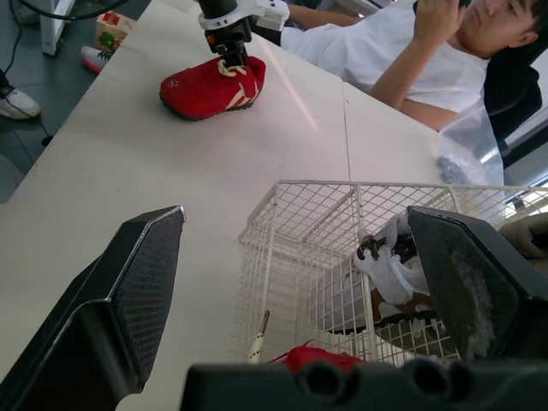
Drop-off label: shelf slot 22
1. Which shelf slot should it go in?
Slot 22.
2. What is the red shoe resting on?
The red shoe is on the white table.
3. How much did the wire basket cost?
Can't tell from the photo.
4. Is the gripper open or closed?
It's open.
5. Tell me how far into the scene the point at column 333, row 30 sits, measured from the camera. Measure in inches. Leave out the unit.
37.5
